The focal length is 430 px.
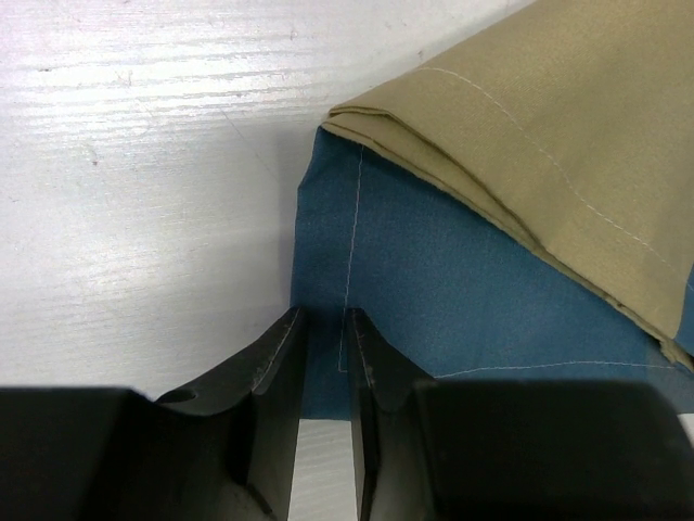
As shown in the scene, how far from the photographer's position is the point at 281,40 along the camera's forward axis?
4.87 inches

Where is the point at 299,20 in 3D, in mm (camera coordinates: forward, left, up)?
(123, 13, 72)

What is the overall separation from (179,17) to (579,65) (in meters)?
0.122

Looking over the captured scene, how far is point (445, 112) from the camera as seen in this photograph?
12.3 cm

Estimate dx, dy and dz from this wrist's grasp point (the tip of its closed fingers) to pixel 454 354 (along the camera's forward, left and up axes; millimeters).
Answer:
(12, -48, -16)

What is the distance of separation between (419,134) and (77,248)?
10.7 cm

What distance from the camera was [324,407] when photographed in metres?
0.157

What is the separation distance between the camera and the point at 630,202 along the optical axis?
0.517 ft

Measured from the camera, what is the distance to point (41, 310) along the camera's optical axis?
0.130 meters

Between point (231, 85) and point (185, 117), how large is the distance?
0.016 m

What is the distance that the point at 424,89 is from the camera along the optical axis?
12.4 centimetres

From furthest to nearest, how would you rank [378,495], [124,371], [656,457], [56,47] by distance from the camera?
[124,371]
[56,47]
[378,495]
[656,457]

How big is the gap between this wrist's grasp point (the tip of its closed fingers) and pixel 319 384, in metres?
0.026

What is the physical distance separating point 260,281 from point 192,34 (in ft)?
0.250

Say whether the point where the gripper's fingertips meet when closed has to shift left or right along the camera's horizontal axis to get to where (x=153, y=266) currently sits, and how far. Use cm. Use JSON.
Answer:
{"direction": "left", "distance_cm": 5.5}

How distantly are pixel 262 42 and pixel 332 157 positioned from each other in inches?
1.52

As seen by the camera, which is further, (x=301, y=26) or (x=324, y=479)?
(x=324, y=479)

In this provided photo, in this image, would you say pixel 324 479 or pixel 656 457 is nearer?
pixel 656 457

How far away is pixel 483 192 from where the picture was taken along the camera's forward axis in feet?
0.436

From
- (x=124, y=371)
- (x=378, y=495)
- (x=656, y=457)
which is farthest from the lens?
(x=124, y=371)

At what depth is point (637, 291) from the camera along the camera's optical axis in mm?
168

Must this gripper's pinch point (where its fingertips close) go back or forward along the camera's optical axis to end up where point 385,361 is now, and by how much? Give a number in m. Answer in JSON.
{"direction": "back", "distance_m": 0.056}

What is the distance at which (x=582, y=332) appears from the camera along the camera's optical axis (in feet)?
0.563

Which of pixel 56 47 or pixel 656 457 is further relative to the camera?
pixel 56 47

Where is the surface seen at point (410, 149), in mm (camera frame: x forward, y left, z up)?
(124, -20, 35)

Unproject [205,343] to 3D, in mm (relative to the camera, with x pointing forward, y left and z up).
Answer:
(145, 47, -26)

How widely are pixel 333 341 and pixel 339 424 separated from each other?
39 mm
